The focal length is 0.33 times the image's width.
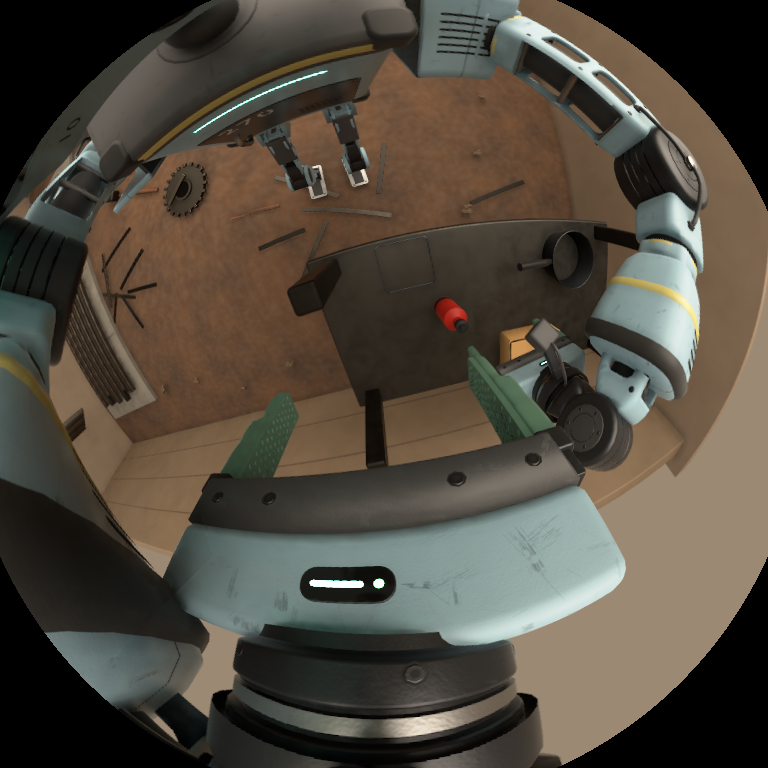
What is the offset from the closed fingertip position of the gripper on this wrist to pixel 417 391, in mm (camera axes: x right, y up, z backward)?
(115, -22, -684)

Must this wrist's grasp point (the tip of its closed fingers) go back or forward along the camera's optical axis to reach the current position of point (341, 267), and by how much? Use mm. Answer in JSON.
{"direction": "forward", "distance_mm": 445}

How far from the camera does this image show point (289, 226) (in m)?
1.17

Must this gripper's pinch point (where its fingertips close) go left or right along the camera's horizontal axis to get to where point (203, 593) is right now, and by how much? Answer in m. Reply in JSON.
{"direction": "left", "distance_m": 0.038}

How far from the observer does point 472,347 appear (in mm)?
364

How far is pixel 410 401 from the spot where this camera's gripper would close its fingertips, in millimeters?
1383

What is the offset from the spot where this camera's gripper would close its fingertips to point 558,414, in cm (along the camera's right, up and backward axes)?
(17.5, -2.7, -5.5)

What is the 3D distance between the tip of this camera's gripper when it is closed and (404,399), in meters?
1.41

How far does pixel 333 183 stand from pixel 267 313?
88.2 centimetres

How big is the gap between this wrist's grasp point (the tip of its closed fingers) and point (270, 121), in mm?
552

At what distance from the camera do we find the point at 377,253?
58.3cm

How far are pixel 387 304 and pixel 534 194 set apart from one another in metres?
1.41

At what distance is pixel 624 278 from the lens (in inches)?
5.44

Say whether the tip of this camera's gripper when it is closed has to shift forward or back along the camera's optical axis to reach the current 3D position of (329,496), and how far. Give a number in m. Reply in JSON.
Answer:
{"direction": "back", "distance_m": 0.094}

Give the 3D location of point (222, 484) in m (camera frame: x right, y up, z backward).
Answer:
(-0.053, -0.033, -0.067)

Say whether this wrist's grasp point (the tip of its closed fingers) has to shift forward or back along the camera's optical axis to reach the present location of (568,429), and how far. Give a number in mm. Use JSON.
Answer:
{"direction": "forward", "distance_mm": 33}

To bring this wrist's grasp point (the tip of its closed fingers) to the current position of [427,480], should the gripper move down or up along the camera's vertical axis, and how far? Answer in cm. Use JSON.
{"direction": "down", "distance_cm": 2.1}

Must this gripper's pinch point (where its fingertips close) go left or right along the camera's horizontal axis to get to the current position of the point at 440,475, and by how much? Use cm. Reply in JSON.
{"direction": "right", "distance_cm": 1.8}

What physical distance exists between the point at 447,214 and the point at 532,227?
2.714 feet

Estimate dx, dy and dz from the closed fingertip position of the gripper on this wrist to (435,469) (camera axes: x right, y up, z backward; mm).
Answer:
(17, -19, 92)
